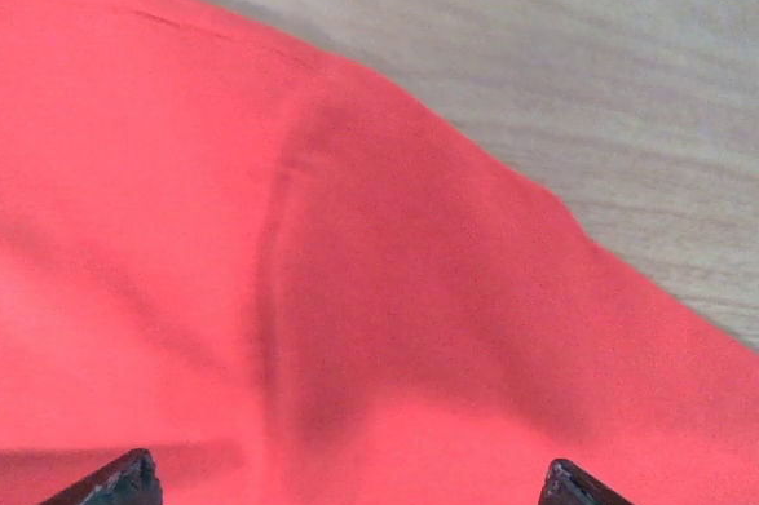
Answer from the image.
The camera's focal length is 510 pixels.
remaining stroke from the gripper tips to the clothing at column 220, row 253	2 in
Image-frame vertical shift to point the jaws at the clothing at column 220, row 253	up
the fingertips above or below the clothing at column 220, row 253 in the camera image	below
